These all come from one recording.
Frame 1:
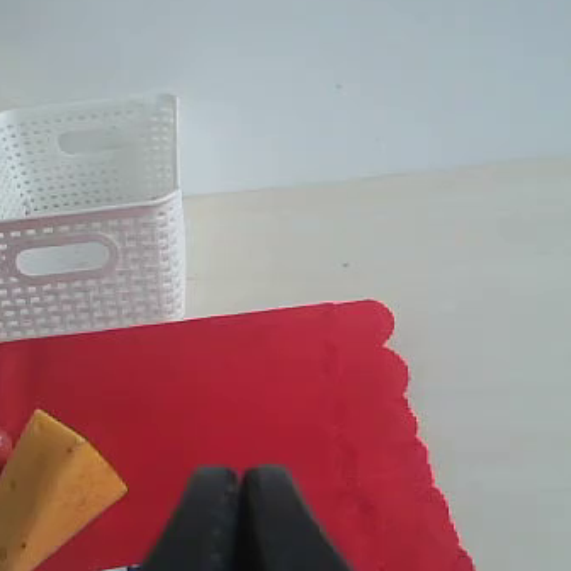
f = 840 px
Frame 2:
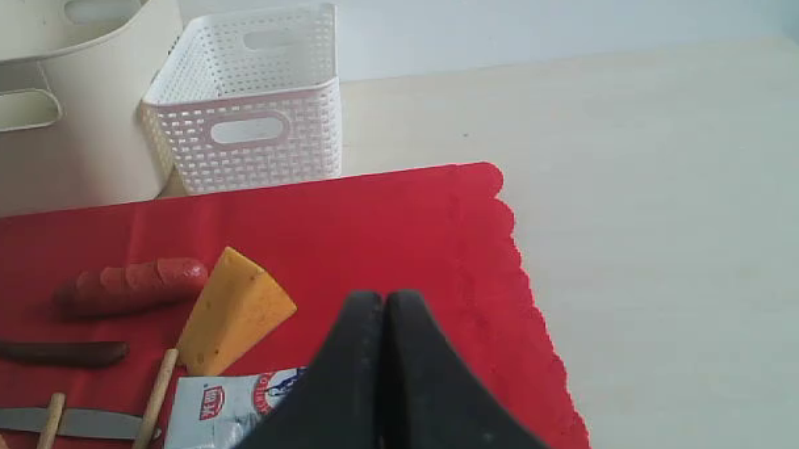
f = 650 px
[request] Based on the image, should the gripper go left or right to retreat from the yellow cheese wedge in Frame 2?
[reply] right
